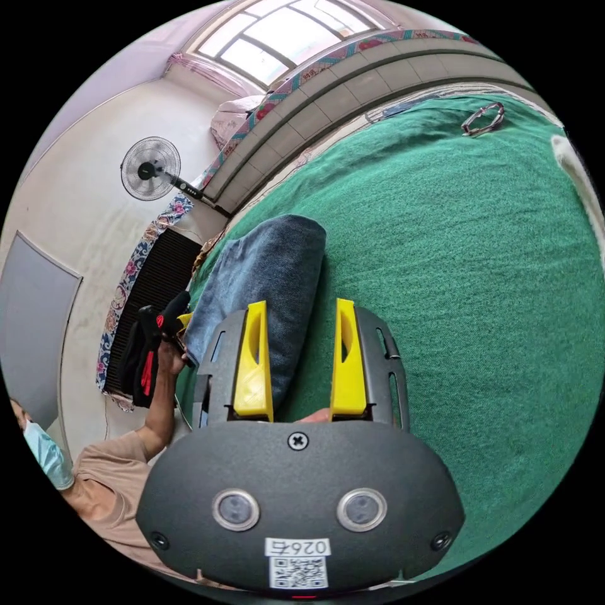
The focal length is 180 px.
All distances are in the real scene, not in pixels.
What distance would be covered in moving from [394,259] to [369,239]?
0.047m

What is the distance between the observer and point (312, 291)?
8.42 inches

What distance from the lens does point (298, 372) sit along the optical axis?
21.0 centimetres

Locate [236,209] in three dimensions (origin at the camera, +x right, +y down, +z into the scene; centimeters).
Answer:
(-74.9, -106.2, 170.7)

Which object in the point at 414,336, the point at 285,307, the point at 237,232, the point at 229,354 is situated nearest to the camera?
the point at 229,354

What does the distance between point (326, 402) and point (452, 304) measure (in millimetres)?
154

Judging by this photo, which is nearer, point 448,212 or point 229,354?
point 229,354

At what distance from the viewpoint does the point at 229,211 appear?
5.675 ft

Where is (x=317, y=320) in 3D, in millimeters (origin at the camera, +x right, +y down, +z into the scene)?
(17, 18, 220)

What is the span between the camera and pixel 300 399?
192 millimetres

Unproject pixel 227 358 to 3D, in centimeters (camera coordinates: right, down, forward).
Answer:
(-3.6, 2.5, 7.6)

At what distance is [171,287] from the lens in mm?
1261

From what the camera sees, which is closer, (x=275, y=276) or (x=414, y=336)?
(x=414, y=336)

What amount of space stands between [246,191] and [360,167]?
5.380 ft

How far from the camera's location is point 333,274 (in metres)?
0.229

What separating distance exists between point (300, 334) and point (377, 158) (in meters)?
0.364

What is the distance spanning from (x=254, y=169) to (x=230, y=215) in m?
0.482

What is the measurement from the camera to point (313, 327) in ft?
0.722

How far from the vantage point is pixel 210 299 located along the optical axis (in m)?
0.414

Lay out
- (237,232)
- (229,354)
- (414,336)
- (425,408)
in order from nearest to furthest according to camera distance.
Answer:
1. (229,354)
2. (425,408)
3. (414,336)
4. (237,232)

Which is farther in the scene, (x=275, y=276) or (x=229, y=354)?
(x=275, y=276)

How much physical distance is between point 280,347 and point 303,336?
1.24 inches

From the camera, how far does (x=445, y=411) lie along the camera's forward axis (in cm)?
9.5
